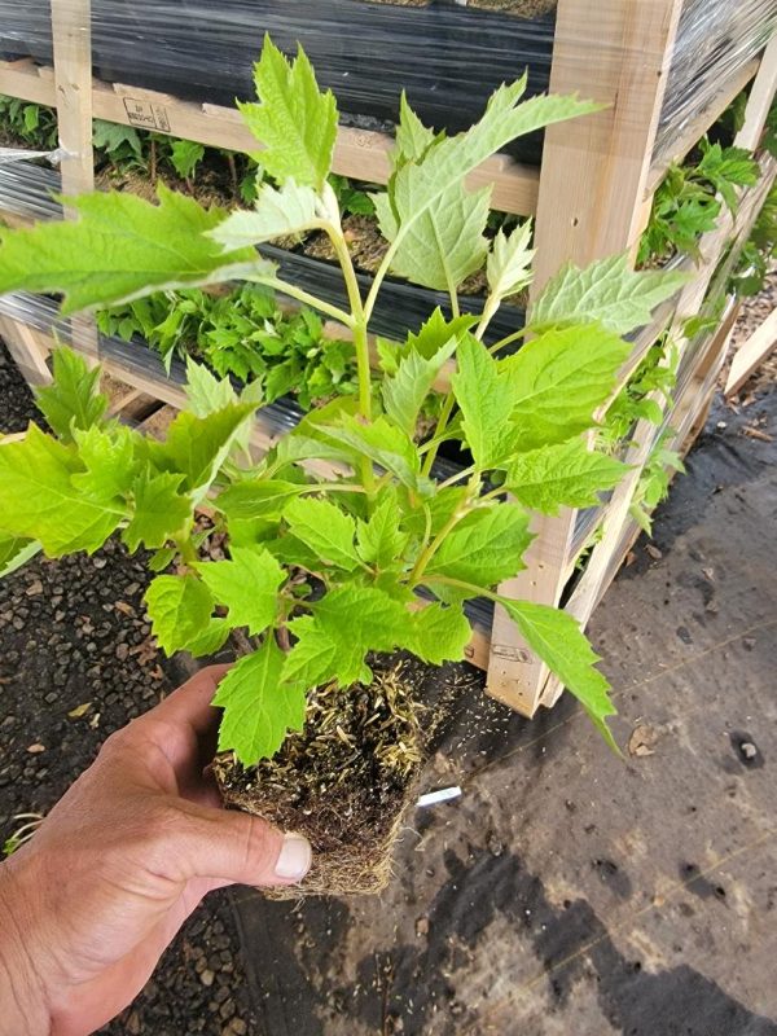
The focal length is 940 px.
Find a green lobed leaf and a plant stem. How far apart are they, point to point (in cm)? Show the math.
Green lobed leaf: at (474, 149), depth ≈ 42.4 cm
Plant stem: at (359, 346), depth ≈ 45.8 cm
Offset in the image plane ≈ 9.8 cm
Depth offset = 45.8 - 42.4 = 3.4 cm
Straight-line distance = sqrt(offset in the image plane^2 + depth offset^2) = sqrt(9.8^2 + 3.4^2) = 10.4 cm
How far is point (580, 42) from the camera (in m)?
0.597
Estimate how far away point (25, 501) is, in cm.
45.6
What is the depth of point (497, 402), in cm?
46.2
